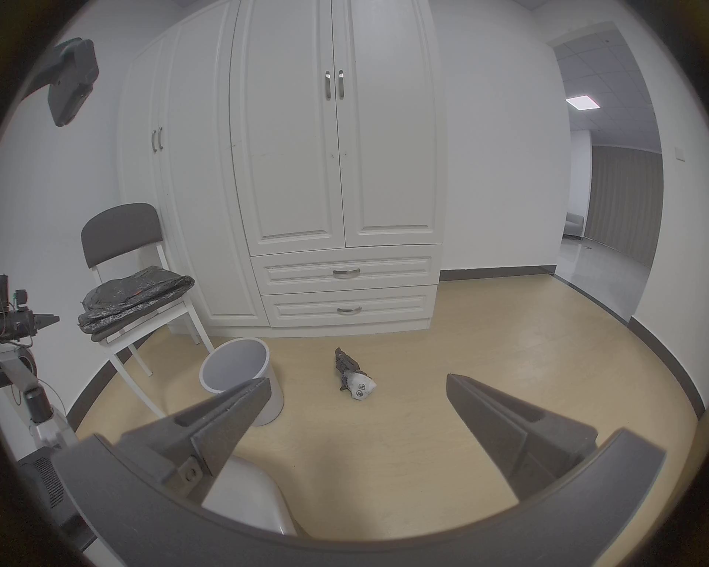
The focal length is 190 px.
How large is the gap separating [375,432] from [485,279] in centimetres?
145.0

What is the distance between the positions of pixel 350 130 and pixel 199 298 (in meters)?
1.015

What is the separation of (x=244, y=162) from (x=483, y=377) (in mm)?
1236

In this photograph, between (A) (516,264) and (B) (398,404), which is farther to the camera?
(A) (516,264)

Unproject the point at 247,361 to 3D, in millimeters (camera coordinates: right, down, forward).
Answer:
(-383, 277, 606)

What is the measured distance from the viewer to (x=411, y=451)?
0.435 m

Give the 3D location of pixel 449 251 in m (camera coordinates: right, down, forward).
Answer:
(0.699, -0.247, 1.315)

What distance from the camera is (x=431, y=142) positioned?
557 mm

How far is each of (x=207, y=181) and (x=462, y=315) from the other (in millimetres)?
1407

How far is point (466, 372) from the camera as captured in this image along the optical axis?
26.36 inches

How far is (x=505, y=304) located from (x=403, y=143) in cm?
115.1

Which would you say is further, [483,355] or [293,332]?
[293,332]

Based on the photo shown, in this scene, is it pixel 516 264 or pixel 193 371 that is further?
pixel 516 264

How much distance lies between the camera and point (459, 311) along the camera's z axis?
41.73 inches

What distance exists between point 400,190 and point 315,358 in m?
0.767

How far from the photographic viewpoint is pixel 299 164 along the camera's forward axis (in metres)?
0.588

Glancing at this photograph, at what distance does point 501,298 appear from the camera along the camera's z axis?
3.735 feet

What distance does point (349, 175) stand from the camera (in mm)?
613

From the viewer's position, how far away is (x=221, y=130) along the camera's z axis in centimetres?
49.8

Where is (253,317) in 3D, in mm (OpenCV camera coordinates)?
(-494, 160, 868)

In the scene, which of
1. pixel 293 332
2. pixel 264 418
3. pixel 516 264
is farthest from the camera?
pixel 516 264

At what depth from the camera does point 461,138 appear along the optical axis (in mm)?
960

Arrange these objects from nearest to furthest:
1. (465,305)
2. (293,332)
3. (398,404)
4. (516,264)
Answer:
(398,404)
(293,332)
(465,305)
(516,264)
